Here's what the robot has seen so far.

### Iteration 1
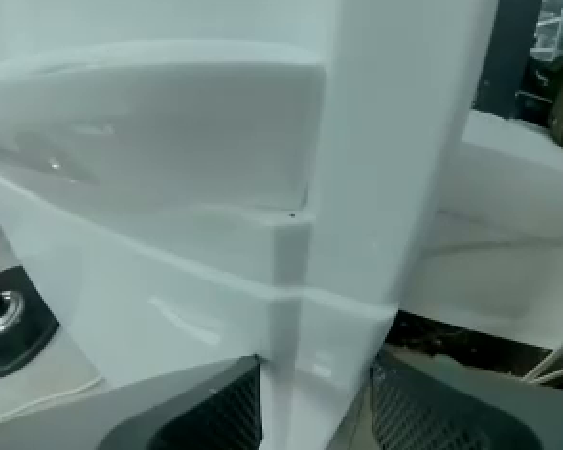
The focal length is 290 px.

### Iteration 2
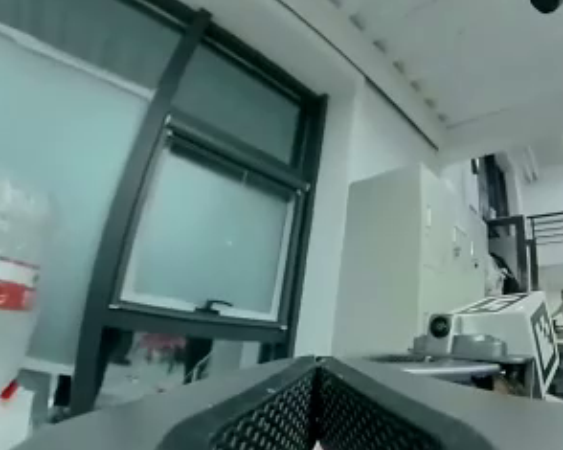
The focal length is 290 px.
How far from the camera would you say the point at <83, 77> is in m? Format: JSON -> {"result_m": 1.055}
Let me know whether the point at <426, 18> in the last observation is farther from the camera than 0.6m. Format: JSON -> {"result": true}
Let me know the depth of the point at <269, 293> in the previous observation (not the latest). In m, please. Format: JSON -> {"result_m": 0.101}
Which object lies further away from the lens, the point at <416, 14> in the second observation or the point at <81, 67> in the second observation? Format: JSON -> {"result": "point at <416, 14> in the second observation"}
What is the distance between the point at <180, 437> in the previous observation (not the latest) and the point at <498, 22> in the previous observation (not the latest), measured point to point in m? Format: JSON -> {"result_m": 0.631}
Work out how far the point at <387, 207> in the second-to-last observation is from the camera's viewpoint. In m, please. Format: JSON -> {"result_m": 0.071}
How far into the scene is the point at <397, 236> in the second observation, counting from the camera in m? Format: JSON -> {"result_m": 1.149}
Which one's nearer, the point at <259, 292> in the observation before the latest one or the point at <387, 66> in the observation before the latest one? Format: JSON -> {"result": "point at <387, 66> in the observation before the latest one"}
